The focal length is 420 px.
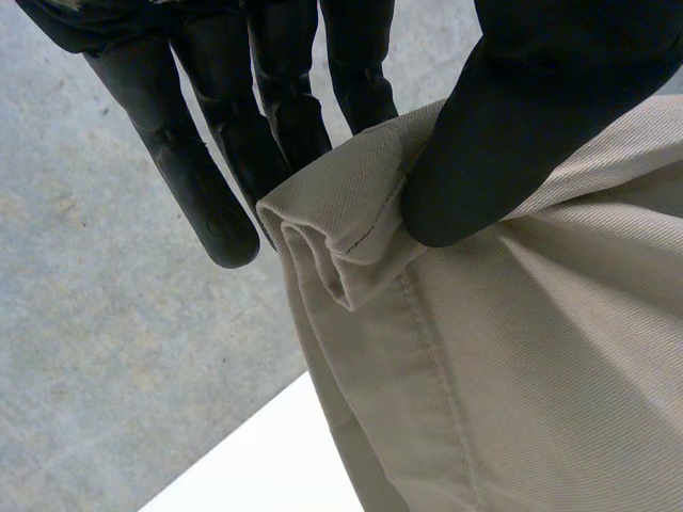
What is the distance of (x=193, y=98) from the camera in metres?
0.620

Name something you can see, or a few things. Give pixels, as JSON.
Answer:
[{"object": "beige shorts", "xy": [503, 362]}]

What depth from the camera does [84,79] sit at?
22.39 inches

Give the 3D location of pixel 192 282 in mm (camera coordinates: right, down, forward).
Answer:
(-225, 34, 628)

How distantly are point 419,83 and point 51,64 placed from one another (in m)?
0.577

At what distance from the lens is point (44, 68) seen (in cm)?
55.1

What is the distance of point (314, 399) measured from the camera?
1.953 feet

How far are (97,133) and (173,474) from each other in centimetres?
50.6

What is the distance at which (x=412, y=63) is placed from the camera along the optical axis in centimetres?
76.4

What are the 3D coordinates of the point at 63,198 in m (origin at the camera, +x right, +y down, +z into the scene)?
(-0.378, -0.082, 0.563)

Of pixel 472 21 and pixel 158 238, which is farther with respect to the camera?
pixel 472 21

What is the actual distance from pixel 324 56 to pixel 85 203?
43.6 centimetres

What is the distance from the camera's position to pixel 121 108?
58.7 centimetres

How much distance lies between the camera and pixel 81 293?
1.880ft

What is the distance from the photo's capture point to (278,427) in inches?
22.97

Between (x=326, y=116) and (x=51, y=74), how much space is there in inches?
15.34
